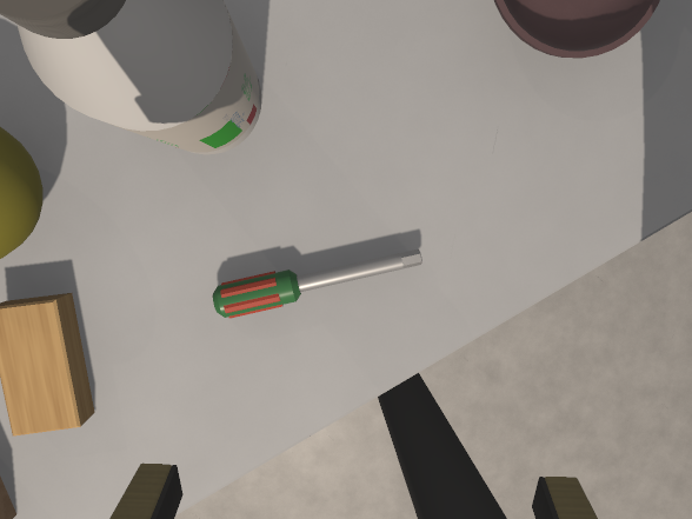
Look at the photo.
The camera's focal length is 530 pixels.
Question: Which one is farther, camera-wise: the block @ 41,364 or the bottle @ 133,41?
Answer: The block.

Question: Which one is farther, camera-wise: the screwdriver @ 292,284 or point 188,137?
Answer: The screwdriver @ 292,284.

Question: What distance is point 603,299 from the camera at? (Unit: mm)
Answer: 1244 mm.

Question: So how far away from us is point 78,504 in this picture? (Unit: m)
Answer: 0.279 m.

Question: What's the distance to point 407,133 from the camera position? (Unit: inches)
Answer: 10.5 in.

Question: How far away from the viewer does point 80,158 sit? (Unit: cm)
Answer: 25.9 cm.

